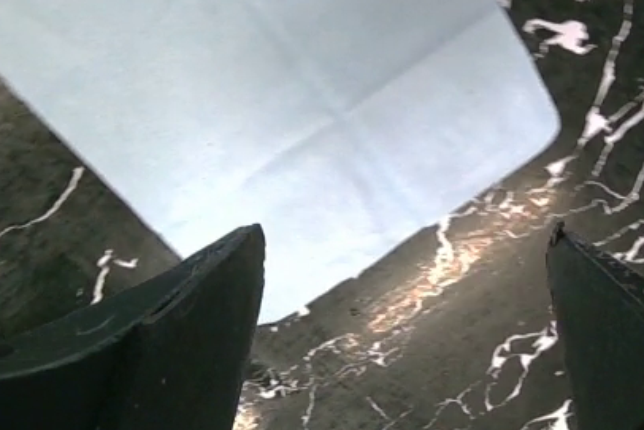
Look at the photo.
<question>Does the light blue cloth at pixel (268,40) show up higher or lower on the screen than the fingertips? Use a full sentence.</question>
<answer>The light blue cloth at pixel (268,40) is higher in the photo.</answer>
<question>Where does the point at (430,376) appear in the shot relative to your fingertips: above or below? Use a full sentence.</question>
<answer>The point at (430,376) appears below the fingertips in the shot.</answer>
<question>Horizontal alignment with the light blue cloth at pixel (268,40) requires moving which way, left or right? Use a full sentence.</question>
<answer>With the gripper as reference, the light blue cloth at pixel (268,40) sits to the left.</answer>
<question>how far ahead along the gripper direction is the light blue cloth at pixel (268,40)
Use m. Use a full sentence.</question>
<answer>Measured along the approach axis, the fingertips are short of the light blue cloth at pixel (268,40) by 0.067 meters.</answer>
